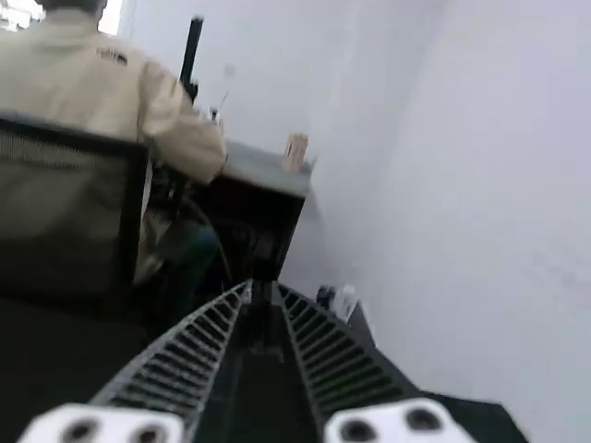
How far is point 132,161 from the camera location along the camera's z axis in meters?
0.727

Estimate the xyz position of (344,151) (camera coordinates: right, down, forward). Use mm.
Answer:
(203, -233, 1548)

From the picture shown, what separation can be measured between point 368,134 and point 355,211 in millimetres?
275

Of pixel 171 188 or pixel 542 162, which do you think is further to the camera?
pixel 171 188

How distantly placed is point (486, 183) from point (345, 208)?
2.205ft

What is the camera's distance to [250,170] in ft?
4.510

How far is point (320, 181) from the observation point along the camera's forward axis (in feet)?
5.408

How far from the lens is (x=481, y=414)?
592 millimetres

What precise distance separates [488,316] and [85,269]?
0.784 metres

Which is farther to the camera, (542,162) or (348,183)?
(348,183)

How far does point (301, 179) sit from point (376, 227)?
11.92 inches

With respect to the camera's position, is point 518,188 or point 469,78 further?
point 469,78

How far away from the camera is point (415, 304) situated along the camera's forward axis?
3.574 feet

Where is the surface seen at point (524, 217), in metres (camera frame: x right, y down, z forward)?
(0.427, 0.004, 0.765)

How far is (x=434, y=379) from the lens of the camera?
0.936m

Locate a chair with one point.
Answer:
(64, 212)

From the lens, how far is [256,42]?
1.536 meters

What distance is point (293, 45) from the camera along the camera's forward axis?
154.5 cm
